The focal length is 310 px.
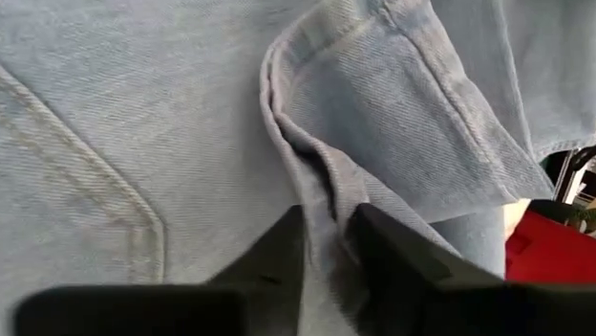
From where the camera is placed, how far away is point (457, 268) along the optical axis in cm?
6.1

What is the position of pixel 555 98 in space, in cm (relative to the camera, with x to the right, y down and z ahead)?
(20.7, -5.6, 24.6)

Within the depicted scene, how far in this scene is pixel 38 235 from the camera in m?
0.103

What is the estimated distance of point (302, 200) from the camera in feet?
0.336

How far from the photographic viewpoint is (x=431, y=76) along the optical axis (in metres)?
0.113

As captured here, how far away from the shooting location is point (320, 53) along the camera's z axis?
116 mm

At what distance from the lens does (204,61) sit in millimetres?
119

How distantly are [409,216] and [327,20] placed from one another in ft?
0.252

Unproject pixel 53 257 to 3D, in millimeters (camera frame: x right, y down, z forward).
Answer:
(-86, 31, 106)

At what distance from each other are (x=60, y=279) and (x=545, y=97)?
0.330 metres

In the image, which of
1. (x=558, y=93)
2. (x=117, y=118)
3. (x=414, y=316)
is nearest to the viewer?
(x=414, y=316)

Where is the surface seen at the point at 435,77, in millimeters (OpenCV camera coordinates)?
(50, -33, 113)

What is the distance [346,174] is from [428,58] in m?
0.053

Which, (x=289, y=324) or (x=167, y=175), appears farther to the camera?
(x=167, y=175)

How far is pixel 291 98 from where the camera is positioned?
12.2 centimetres

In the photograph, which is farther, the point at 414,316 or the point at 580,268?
the point at 580,268

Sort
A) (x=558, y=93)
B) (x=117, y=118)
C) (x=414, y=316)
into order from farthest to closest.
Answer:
(x=558, y=93)
(x=117, y=118)
(x=414, y=316)

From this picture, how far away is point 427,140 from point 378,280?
61mm

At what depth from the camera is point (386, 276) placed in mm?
75

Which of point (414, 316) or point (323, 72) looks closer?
point (414, 316)

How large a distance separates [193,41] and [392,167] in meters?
0.090

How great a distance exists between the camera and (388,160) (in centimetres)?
12.2
